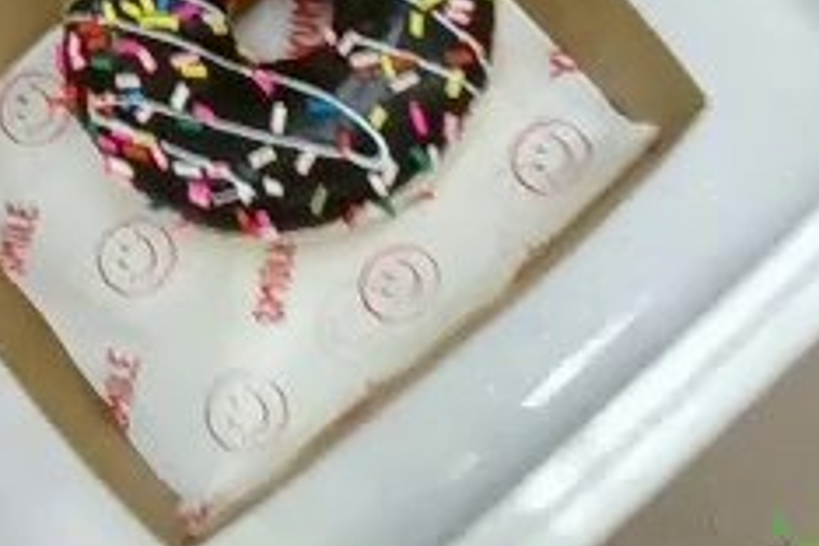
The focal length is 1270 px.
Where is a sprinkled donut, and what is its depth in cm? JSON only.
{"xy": [246, 145], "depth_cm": 24.7}
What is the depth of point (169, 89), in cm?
25.1
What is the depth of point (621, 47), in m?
0.263
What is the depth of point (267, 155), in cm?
24.7
